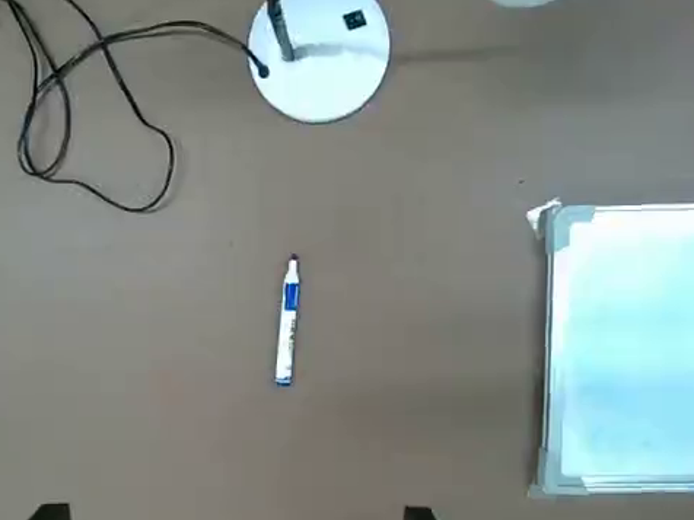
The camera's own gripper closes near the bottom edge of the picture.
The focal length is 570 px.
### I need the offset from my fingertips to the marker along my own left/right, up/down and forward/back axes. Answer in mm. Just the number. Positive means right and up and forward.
[+23, +48, +434]

